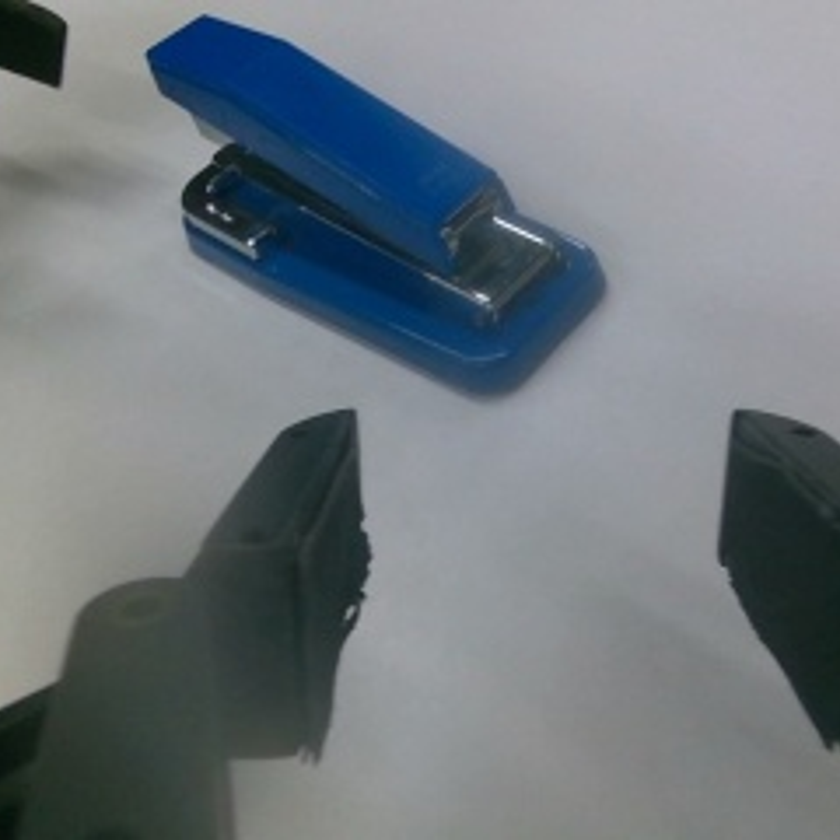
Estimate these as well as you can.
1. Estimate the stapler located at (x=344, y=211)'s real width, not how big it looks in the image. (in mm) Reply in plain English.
About 57 mm.
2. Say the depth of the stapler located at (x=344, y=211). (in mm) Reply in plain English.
I'd estimate 195 mm.
